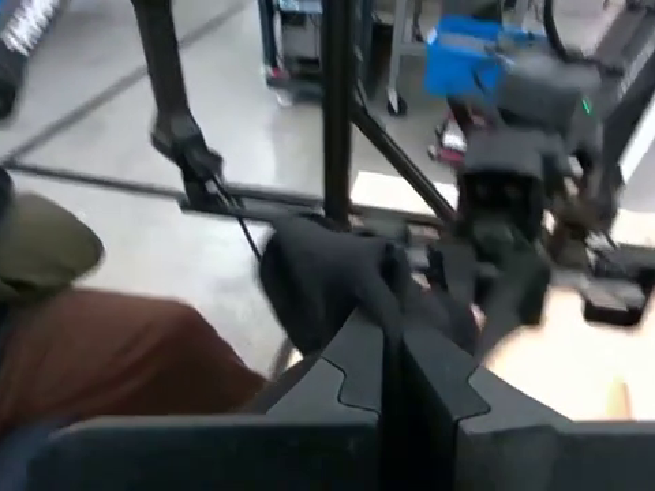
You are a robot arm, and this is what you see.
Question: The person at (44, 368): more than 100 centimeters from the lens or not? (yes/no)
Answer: no

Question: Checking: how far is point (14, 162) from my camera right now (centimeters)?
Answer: 239.8 centimeters

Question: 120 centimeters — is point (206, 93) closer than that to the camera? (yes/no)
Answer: no

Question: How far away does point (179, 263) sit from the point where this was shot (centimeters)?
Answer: 177.3 centimeters

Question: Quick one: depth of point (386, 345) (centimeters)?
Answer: 8.4 centimeters

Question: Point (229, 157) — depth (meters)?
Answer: 2.277 meters

